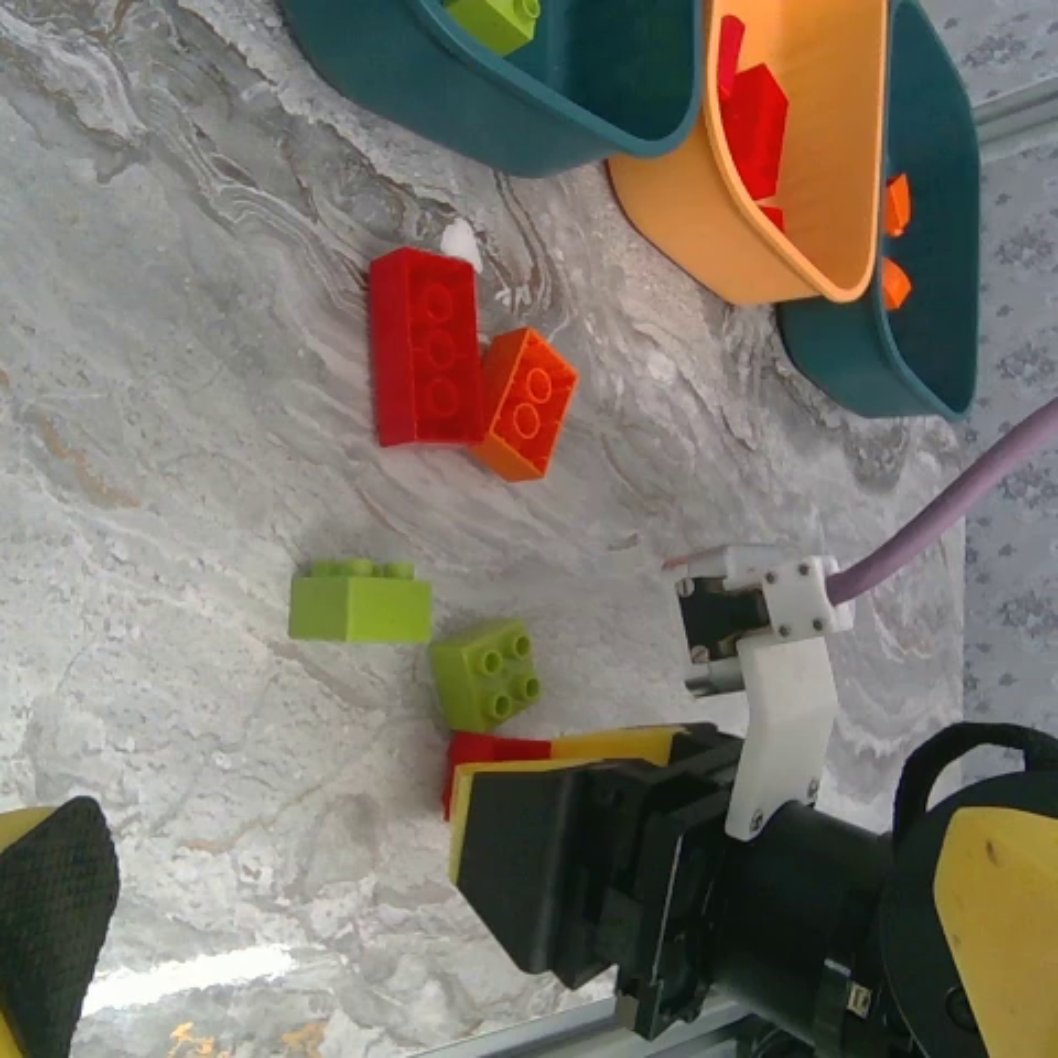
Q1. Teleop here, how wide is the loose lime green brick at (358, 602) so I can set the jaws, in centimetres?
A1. 2.5 cm.

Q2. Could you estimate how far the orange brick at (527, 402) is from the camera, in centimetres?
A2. 32.2 cm.

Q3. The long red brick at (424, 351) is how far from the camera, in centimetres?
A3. 28.6 cm.

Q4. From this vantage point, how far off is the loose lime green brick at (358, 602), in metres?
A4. 0.250 m.

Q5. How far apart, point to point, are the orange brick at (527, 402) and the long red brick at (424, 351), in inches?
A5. 2.0 in.

